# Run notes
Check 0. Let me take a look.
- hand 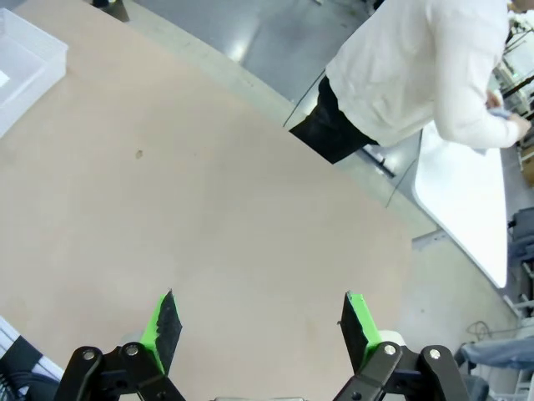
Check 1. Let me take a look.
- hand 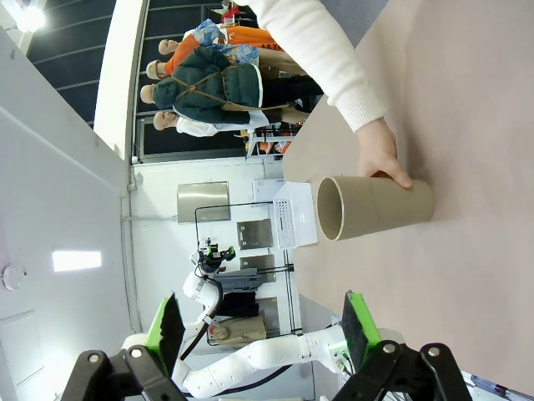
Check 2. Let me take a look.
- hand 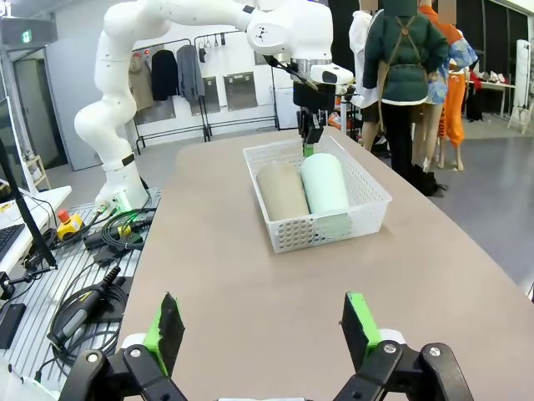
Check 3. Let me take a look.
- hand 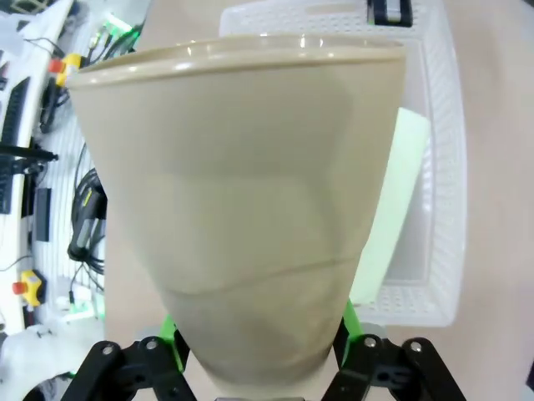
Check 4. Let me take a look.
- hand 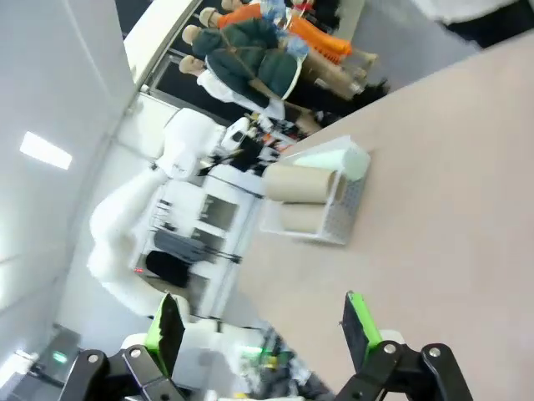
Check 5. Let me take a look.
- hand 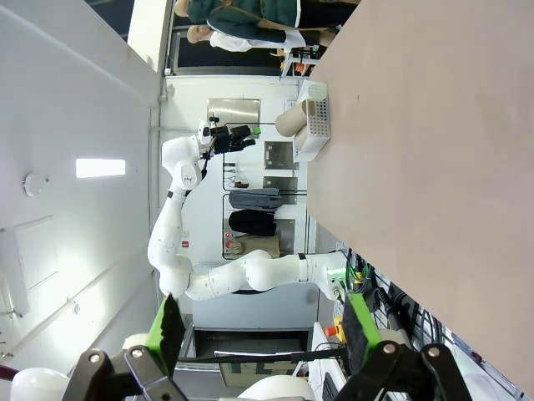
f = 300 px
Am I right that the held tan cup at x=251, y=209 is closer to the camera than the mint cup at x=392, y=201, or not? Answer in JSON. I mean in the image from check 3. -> {"value": true}
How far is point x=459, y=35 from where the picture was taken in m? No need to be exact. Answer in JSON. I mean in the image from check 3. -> {"value_m": 0.3}
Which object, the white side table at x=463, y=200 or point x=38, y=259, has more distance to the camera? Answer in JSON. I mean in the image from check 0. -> {"value": "white side table at x=463, y=200"}
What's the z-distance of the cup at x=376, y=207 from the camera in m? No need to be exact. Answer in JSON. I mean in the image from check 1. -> {"value_m": 0.4}
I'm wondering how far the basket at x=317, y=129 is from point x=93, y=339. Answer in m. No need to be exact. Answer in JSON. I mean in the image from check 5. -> {"value_m": 2.7}
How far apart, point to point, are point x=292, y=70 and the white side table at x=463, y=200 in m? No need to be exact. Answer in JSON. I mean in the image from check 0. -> {"value_m": 1.5}
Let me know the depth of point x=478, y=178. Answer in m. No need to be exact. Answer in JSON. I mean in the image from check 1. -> {"value_m": 0.3}
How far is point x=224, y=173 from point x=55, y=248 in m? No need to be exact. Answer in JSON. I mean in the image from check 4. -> {"value_m": 2.5}
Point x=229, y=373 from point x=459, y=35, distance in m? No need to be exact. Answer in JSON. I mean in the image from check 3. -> {"value_m": 0.4}
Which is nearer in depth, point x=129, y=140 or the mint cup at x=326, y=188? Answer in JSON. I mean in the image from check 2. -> {"value": "mint cup at x=326, y=188"}
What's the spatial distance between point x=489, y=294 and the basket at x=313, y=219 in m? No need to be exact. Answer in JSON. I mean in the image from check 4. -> {"value_m": 0.4}
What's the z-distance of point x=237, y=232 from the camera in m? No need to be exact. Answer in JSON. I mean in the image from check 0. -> {"value_m": 0.5}
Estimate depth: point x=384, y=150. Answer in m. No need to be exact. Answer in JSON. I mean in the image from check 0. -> {"value_m": 2.0}
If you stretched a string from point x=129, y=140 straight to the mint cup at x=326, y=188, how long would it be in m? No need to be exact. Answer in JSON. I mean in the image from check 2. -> {"value_m": 3.9}
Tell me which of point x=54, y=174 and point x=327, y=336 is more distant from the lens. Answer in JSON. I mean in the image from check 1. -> {"value": "point x=54, y=174"}
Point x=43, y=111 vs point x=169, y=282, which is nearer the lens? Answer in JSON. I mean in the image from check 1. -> {"value": "point x=43, y=111"}
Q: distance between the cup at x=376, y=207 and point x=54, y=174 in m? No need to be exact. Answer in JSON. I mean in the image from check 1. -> {"value_m": 2.7}
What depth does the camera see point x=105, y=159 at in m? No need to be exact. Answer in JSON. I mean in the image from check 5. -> {"value_m": 2.7}
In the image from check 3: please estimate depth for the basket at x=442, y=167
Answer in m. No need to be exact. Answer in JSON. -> {"value_m": 0.3}
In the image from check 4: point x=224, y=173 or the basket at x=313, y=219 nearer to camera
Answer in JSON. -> {"value": "basket at x=313, y=219"}
